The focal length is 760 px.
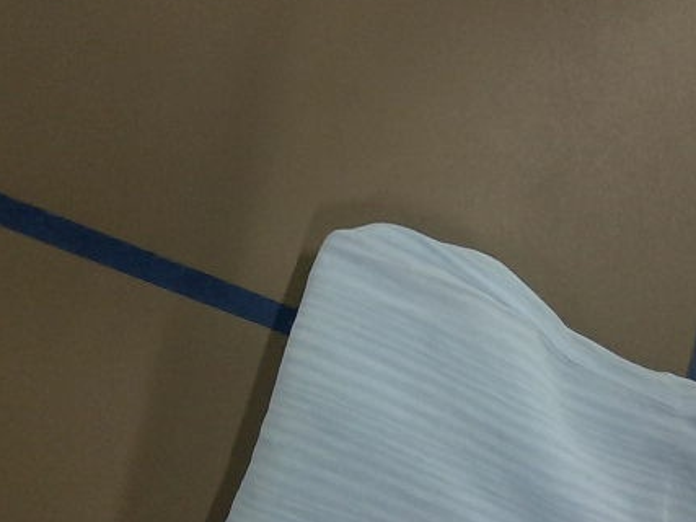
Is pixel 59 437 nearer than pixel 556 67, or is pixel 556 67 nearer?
pixel 59 437

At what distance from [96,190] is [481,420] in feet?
0.510

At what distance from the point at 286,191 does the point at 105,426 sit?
0.332 feet

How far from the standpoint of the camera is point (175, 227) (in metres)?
0.266

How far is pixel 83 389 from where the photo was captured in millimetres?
252

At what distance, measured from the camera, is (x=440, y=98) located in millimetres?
294

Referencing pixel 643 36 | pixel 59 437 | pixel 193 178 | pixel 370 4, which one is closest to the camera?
pixel 59 437

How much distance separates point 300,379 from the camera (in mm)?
259

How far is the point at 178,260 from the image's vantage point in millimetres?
265

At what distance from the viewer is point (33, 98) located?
26.2 cm

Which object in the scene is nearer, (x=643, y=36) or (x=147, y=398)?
(x=147, y=398)

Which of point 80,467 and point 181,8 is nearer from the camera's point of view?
point 80,467

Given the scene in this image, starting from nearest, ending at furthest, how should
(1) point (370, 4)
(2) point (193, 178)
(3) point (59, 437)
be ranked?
(3) point (59, 437) → (2) point (193, 178) → (1) point (370, 4)

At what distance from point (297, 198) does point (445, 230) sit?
5.7cm

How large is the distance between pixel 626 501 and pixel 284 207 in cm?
16.9

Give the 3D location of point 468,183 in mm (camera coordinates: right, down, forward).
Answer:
(46, -30, 292)

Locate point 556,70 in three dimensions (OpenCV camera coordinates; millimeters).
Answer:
(84, -77, 307)

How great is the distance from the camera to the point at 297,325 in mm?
262

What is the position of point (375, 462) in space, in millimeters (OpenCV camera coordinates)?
(10, 71, 264)

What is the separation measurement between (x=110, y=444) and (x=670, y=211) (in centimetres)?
23.5

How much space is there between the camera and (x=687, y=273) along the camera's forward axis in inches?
12.11

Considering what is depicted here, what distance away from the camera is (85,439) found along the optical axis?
25.0 centimetres

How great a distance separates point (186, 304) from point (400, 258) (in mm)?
76
